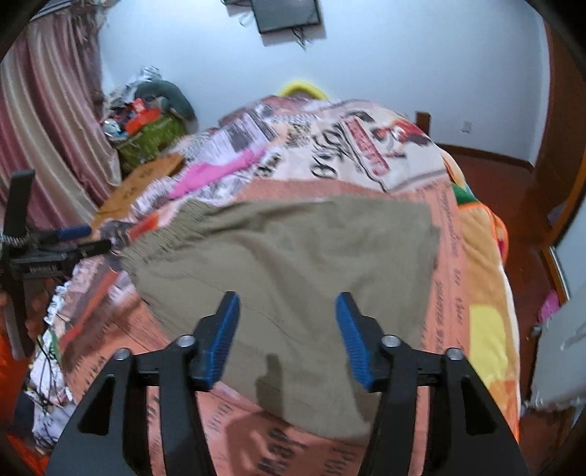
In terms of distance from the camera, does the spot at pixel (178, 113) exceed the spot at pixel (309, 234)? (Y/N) Y.
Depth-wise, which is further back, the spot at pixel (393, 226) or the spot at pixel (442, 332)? spot at pixel (393, 226)
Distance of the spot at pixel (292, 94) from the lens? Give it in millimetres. 1329
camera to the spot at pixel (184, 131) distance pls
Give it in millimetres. 1627
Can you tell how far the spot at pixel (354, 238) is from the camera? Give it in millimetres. 272
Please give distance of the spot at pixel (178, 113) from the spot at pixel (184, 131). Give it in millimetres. 200
